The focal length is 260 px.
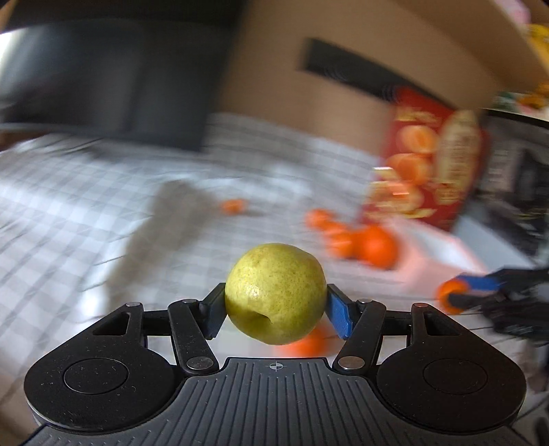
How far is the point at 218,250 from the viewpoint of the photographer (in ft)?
1.132

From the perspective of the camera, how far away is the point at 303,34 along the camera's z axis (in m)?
0.461

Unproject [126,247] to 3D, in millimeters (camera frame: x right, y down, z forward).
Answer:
(-171, 24, 260)

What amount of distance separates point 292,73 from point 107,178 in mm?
438

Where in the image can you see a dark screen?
[103,79]

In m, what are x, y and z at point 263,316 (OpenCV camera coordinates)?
(-0.005, 0.041, 0.114)

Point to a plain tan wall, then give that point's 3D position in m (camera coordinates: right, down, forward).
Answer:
(275,69), at (0.000, -0.354, 0.500)

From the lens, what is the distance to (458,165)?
1.617 feet

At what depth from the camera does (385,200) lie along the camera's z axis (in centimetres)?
55.9

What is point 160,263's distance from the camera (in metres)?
0.282

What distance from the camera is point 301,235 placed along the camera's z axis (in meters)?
0.462

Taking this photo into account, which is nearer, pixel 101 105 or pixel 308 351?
pixel 308 351

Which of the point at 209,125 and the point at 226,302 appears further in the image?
the point at 209,125

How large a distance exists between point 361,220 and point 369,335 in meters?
0.561

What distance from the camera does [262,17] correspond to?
0.435m

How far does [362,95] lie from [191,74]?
393 mm

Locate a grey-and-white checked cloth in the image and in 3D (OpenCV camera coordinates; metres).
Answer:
[86, 192], at (-0.279, -0.050, 0.304)

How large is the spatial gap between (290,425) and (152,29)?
54.5 centimetres

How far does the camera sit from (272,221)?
478 mm

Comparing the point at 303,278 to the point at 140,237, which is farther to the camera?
the point at 140,237
